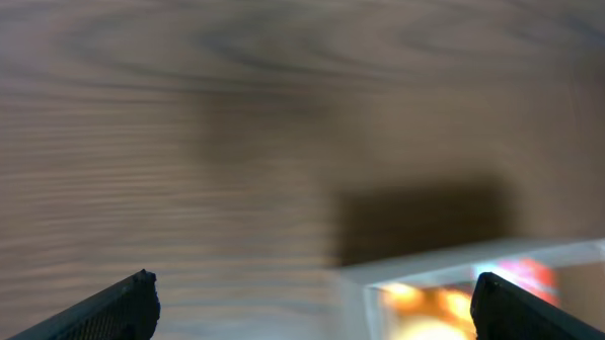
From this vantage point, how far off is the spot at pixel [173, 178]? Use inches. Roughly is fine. about 11in
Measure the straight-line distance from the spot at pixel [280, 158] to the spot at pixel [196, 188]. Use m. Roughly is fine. about 0.08m
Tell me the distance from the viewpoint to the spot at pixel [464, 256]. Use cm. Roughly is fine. about 28cm
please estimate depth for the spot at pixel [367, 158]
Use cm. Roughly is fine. about 31cm
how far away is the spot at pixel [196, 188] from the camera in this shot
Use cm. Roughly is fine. about 28cm
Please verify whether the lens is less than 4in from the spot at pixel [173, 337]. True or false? false
